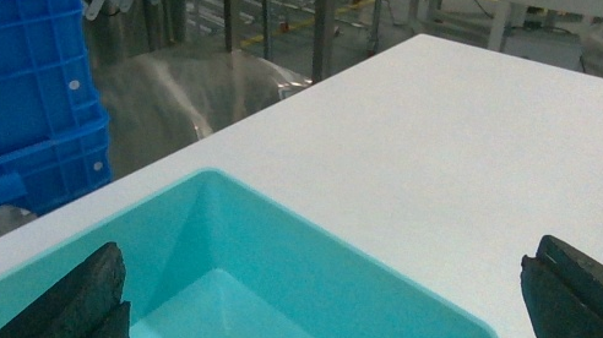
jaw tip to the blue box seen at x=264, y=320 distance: 30.5 cm
